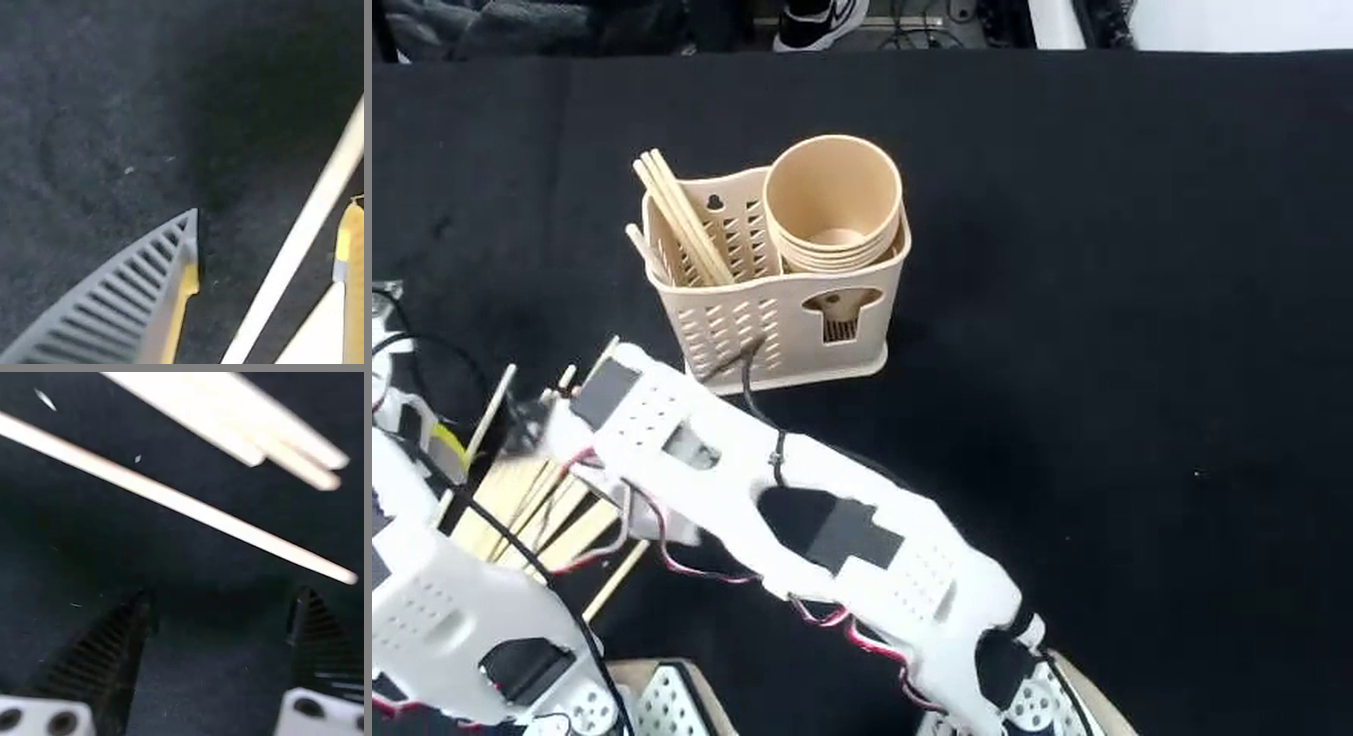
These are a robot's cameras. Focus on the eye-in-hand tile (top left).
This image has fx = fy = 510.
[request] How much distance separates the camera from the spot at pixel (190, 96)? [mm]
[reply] Looks like 114mm.
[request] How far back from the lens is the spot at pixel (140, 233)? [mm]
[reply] I'd estimate 133mm.
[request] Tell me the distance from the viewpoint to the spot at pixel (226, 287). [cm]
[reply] About 14.2cm.
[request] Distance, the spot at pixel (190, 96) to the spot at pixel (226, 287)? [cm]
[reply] Roughly 5.7cm.
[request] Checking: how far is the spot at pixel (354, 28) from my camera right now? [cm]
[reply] 10.4cm from the camera.
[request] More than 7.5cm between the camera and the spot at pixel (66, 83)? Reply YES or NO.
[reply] YES
